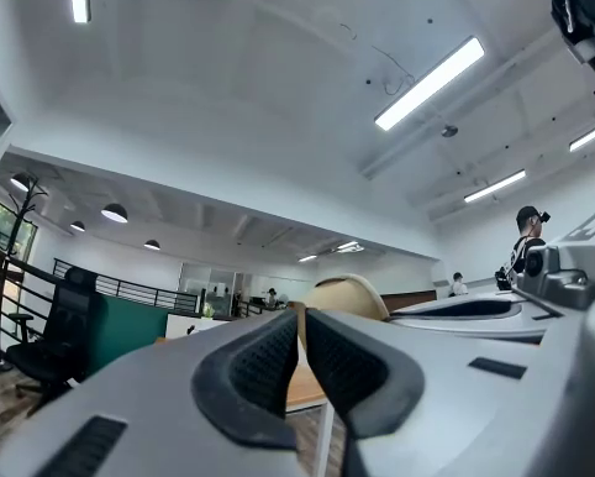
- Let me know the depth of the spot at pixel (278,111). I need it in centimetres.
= 233.6
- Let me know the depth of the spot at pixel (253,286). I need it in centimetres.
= 573.6
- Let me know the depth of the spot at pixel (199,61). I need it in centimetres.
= 155.9
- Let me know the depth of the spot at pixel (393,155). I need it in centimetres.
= 264.1
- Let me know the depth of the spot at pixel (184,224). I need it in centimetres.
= 573.8
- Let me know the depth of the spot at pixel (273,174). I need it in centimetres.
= 224.9
